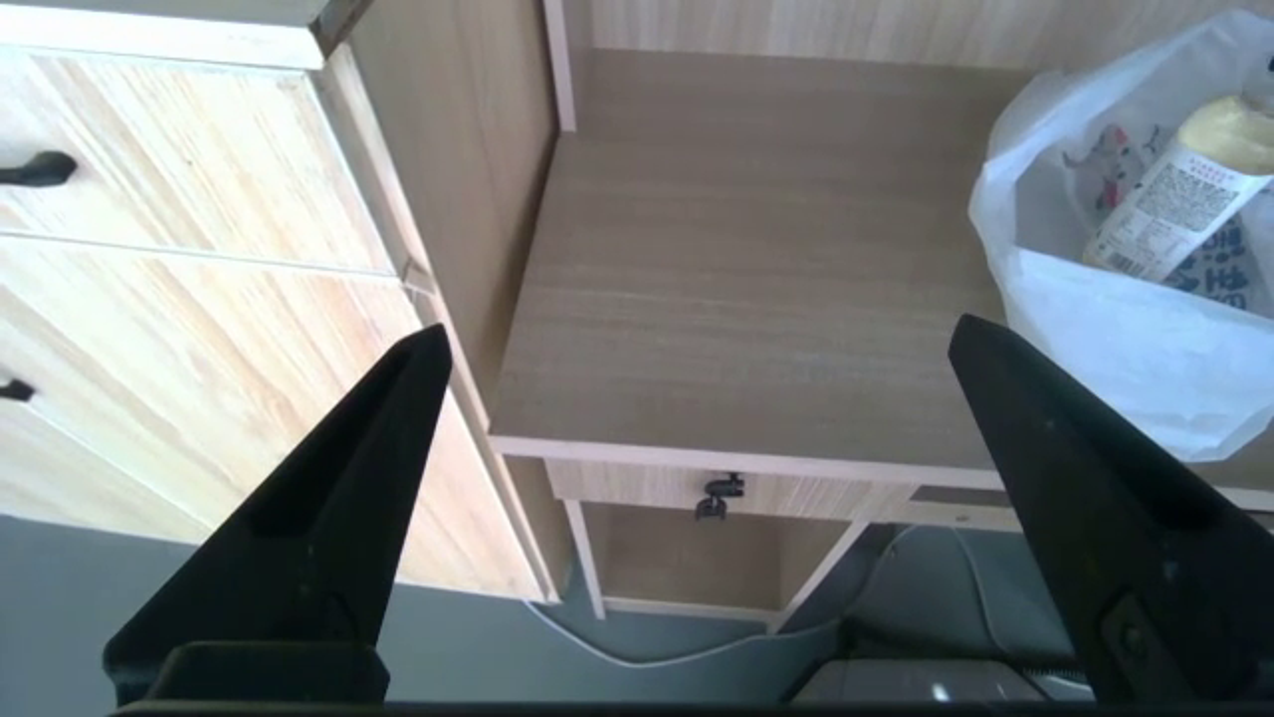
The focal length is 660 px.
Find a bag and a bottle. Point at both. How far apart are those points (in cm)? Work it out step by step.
Bag: pixel (1165, 345), depth ≈ 39.5 cm
Bottle: pixel (1209, 172), depth ≈ 43.3 cm
Offset in the image plane ≈ 13.2 cm
Depth offset = 43.3 - 39.5 = 3.8 cm
Straight-line distance = √(offset in the image plane² + depth offset²) = √(13.2² + 3.8²) = 13.7 cm
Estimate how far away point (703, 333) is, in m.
0.50
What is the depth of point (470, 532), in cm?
76.4
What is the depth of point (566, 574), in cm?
104.8
